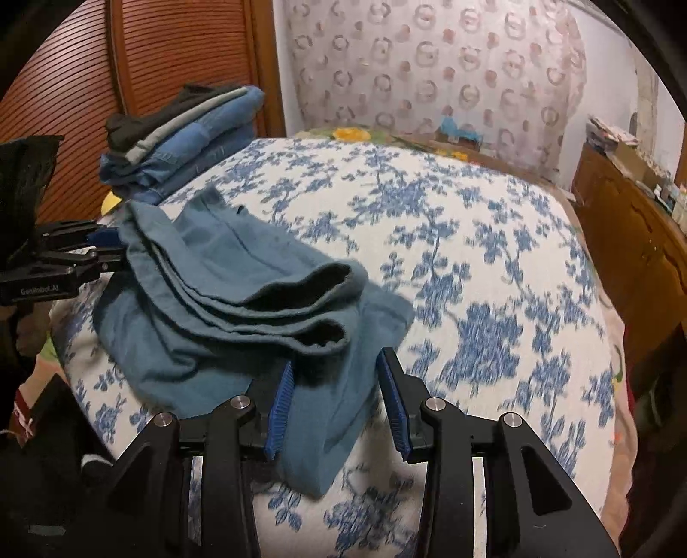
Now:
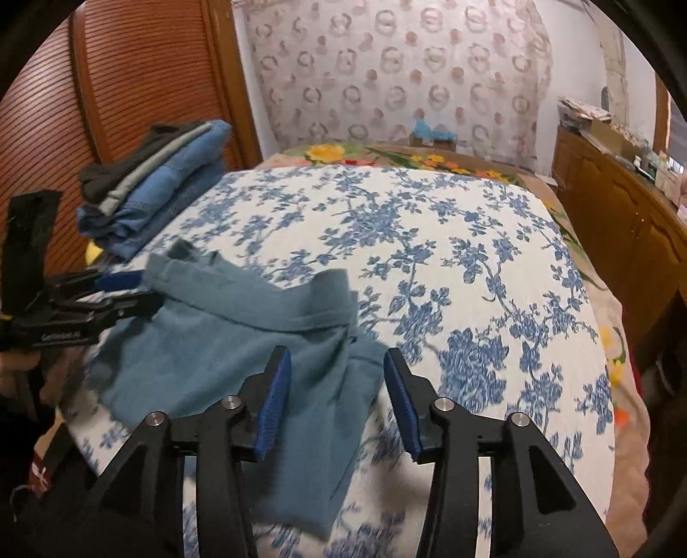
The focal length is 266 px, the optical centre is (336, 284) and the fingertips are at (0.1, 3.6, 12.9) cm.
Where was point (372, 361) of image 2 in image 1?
[394, 314]
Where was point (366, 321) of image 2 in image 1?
[389, 282]
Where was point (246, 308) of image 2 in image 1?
[271, 260]
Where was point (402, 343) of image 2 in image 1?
[423, 307]
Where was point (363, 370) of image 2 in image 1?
[383, 322]
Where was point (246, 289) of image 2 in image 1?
[271, 242]
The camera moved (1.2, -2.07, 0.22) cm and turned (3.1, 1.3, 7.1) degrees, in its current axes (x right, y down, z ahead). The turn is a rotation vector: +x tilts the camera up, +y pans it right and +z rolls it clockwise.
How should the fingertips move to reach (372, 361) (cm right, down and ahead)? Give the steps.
In image 1: (394, 314)
Lens distortion: small
Corrected for the turn = (394, 314) rotated by (-3.1, -1.3, -7.1) degrees = (392, 321)
Shift in y = 321 − 361 = -40 px
Pixels from centre = 321 − 284 = 37 px
Depth = (focal length × move down − pixels from centre × move ahead) ÷ shift = (266 × (-2.07) − 37 × 0.22) ÷ (-40) = (-550.62 − 8.14) ÷ (-40) = -558.76 ÷ (-40) = 14.0 cm
Right of the camera ≈ 2.0 cm
Down from the camera ≈ 4.2 cm
From the fingertips = (right, down, depth) − fingertips = (2.0, 4.2, 14.0) − (0.1, 3.6, 12.9) = (1.9, 0.6, 1.1) cm
Would the fingertips close on that exact spot? maybe
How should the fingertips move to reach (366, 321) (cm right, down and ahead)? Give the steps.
In image 1: (389, 282)
Lens distortion: small
Corrected for the turn = (389, 282) rotated by (-3.1, -1.3, -7.1) degrees = (383, 290)
Shift in y = 290 − 321 = -31 px
Pixels from centre = 290 − 284 = 6 px
Depth = (focal length × move down − pixels from centre × move ahead) ÷ shift = (266 × (-2.07) − 6 × 0.22) ÷ (-31) = (-550.62 − 1.32) ÷ (-31) = -551.94 ÷ (-31) = 17.8 cm
Right of the camera = (x − centre x) × depth ÷ focal length = (366 − 336) × 17.8 ÷ 266 = 2.0 cm
Down from the camera = (y − centre y) × depth ÷ focal length = (321 − 284) × 17.8 ÷ 266 = 2.5 cm
From the fingertips = (right, down, depth) − fingertips = (2.0, 2.5, 17.8) − (0.1, 3.6, 12.9) = (1.9, -1.1, 4.9) cm
Would the fingertips close on that exact spot? no
